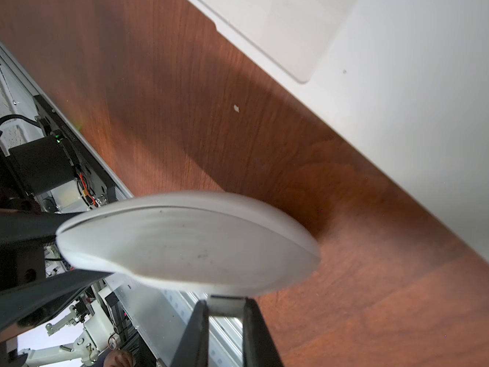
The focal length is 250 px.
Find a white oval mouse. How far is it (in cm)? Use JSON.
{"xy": [217, 243], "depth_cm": 8.3}
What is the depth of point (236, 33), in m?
0.092
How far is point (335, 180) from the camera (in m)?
0.099
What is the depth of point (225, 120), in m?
0.127
